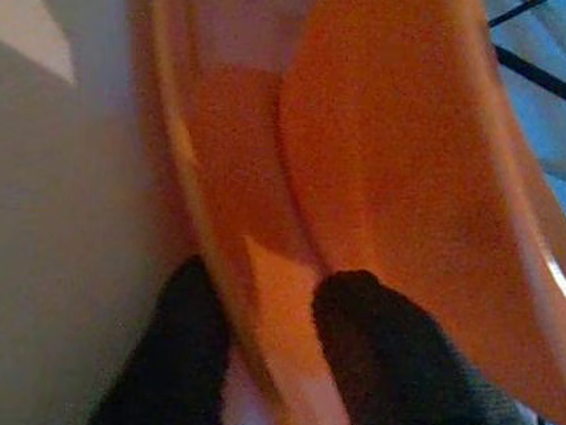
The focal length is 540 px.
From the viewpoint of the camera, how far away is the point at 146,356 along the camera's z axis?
0.07 metres

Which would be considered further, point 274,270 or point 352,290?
point 274,270

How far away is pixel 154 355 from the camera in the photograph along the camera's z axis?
0.07m

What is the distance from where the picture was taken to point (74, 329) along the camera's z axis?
0.08 meters

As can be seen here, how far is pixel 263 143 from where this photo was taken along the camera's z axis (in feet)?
0.45

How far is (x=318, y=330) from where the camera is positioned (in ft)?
0.30

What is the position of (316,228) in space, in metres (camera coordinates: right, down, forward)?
(0.008, 0.004, 0.136)

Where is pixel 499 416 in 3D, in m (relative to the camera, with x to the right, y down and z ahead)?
(0.025, 0.024, 0.063)

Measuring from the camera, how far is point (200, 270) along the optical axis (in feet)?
0.29

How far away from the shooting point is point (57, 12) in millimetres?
98

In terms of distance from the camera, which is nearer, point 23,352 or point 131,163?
point 23,352

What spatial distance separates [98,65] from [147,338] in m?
0.06

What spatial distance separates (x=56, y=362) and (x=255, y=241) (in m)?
0.05

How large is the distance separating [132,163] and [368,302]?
0.163ft

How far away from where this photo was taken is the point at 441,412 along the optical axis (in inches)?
2.54

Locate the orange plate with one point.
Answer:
(245,281)

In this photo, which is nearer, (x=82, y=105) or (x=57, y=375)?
(x=57, y=375)
